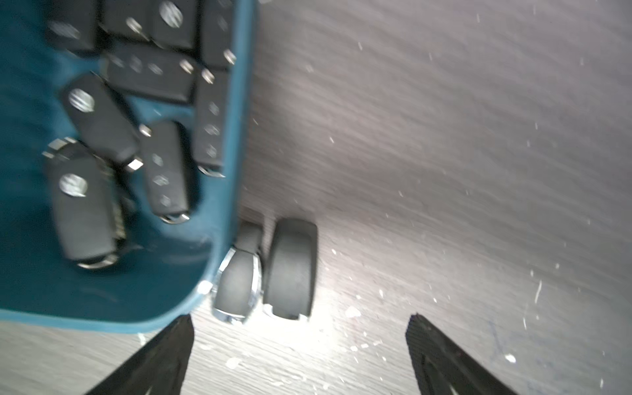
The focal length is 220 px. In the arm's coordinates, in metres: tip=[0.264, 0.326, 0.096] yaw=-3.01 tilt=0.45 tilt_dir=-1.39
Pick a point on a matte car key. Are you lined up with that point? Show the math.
Matte car key: at (106, 129)
Spot straight below the gripper: (311, 273)
Error right in the picture ≈ -0.139 m
Error up in the picture ≈ 0.093 m
Picture right, in the arm's axes = (cos(yaw), sin(yaw)) = (cos(-3.01), sin(-3.01)) = (-0.991, -0.131)
Picture up, in the arm's axes = (-sin(yaw), cos(yaw)) = (0.131, -0.991)
Move = error right × picture right + error up × picture up = -0.139 × (-0.991, -0.131) + 0.093 × (0.131, -0.991) = (0.150, -0.074) m
Goal = tip + move = (0.264, 0.326) + (0.150, -0.074) = (0.414, 0.252) m
Distance to move = √(0.150² + (-0.074)²) = 0.167 m
Lined up (within 0.02 m)? 0.167 ≥ 0.02, so no
